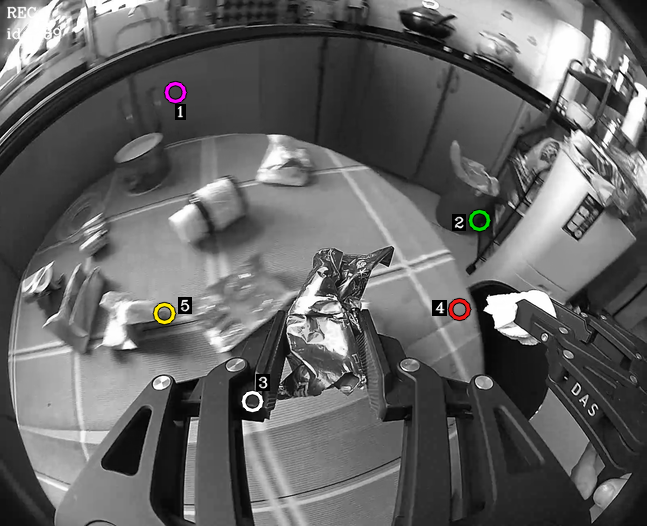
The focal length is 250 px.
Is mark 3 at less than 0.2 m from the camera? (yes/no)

yes

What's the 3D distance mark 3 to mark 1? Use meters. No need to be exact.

0.56

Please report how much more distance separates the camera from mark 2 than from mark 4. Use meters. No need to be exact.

0.84

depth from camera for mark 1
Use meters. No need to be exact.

0.35

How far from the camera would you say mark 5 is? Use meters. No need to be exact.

0.18

